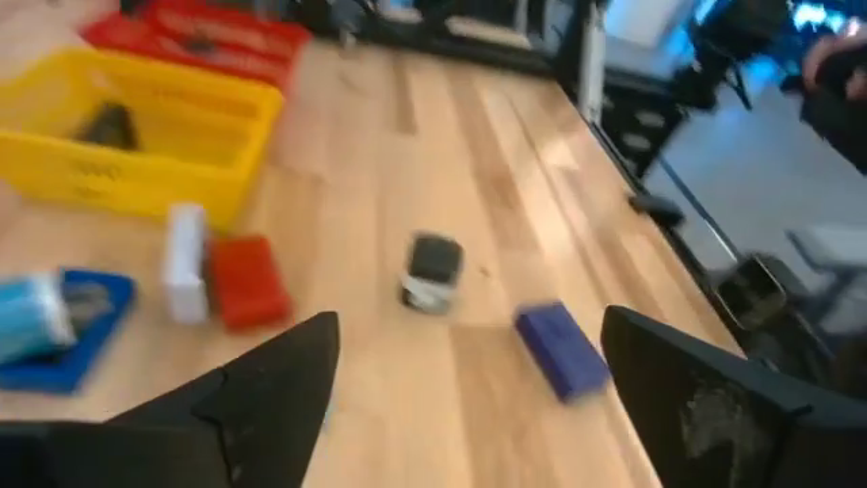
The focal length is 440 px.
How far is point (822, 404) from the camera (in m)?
0.060
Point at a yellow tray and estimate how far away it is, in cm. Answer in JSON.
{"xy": [203, 113], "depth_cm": 33.0}
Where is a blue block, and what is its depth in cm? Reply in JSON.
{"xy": [573, 366], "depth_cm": 26.1}
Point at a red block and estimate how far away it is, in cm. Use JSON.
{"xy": [251, 296], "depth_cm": 24.3}
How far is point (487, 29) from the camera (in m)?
0.704
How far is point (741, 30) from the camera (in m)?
0.607
